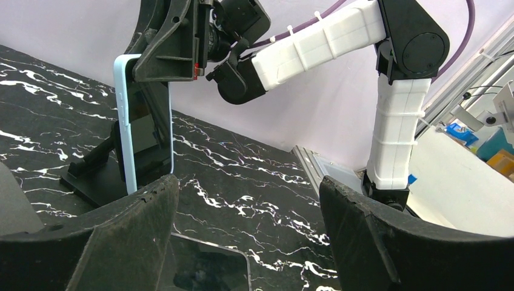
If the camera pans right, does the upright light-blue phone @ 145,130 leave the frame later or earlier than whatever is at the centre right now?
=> Earlier.
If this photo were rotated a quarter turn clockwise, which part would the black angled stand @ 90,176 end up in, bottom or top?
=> Top.
